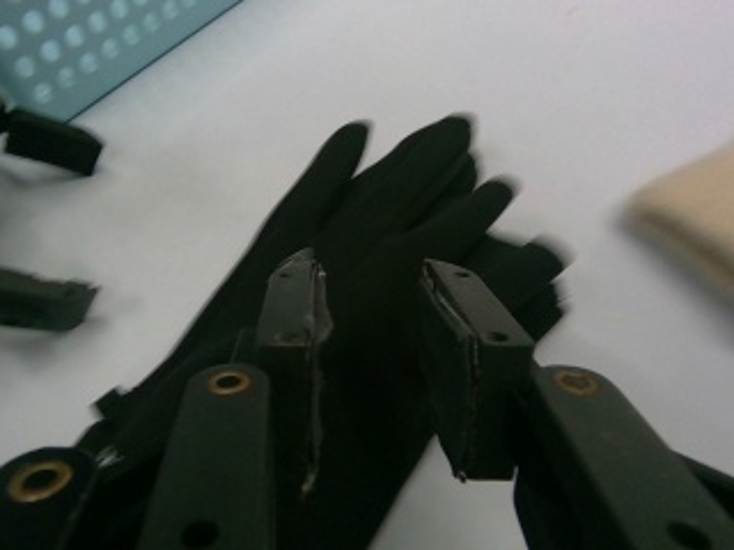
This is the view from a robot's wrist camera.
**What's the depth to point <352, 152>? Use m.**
Close to 0.234 metres.

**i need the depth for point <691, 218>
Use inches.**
Maybe 7.1 inches.

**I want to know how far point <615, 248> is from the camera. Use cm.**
That's 20.1 centimetres.

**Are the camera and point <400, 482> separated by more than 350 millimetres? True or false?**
false

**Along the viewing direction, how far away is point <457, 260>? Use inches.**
That's 7.8 inches.

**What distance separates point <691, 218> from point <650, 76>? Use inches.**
The distance is about 4.5 inches.

